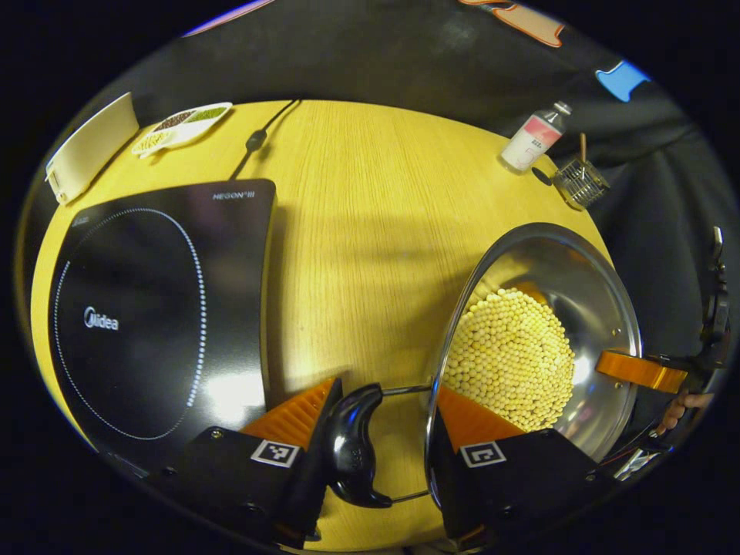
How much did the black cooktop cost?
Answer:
Can't tell from the photo
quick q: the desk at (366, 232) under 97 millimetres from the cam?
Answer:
no
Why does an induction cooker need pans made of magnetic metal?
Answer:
Its changing magnetic field heats the pan directly, and this works well only with magnetic metals such as iron or some steels.
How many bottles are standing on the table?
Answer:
One
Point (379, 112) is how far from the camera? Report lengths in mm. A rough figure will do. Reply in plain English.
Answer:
The distance from the camera to point (379, 112) is 324 millimetres.
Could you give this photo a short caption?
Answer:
Robot gripper holding a pan of yellow beans
